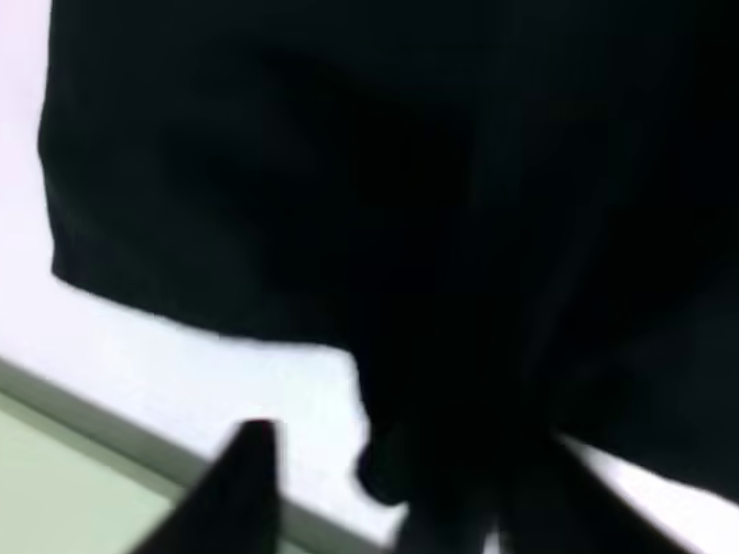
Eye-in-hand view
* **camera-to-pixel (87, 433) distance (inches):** 11.1
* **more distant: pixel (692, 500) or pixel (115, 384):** pixel (115, 384)
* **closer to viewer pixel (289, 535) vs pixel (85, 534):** pixel (289, 535)
